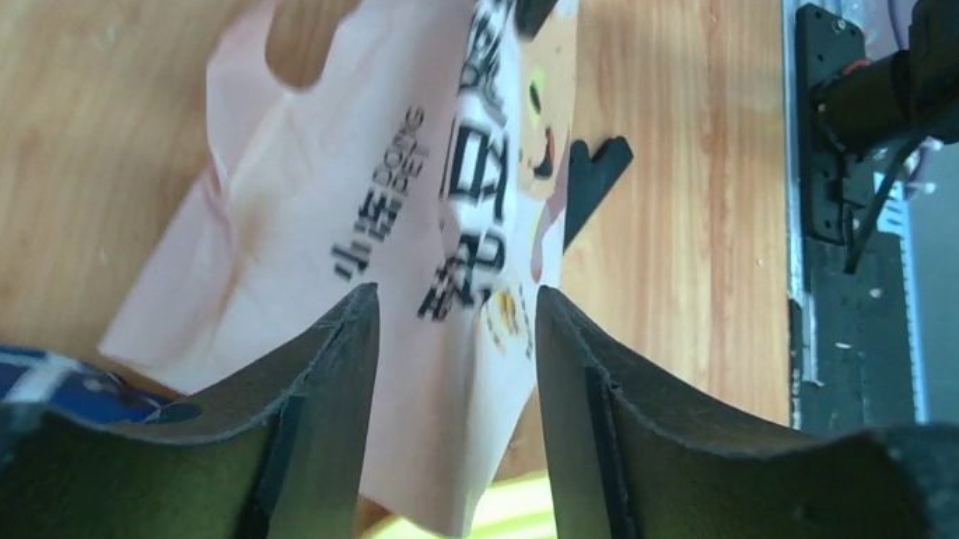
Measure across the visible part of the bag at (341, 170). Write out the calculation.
Actual span ≈ 14.3 cm
Edges: (208, 118), (560, 255)
Span in pixels = sqrt((560 - 208)^2 + (255 - 118)^2) = 378 px
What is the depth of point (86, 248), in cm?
26.3
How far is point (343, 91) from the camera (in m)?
0.218
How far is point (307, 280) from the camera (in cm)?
19.2
